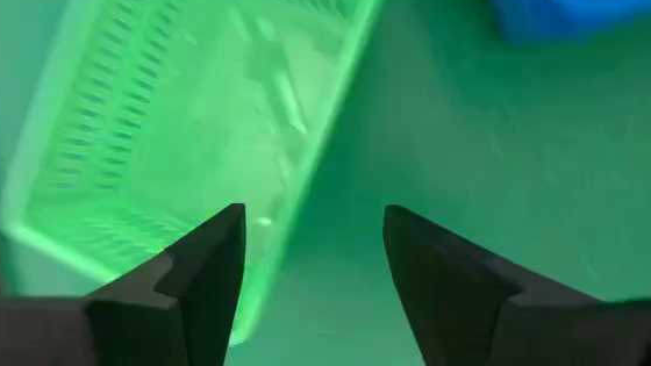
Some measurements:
Measured sideways from the fingers, the position of the green basket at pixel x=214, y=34 is 0.05 metres to the left.
In the gripper's frame, the green basket sits relative to its pointing line, up or down, at 0.05 metres up.
The axial distance from the jaws to the green basket is 0.10 metres.
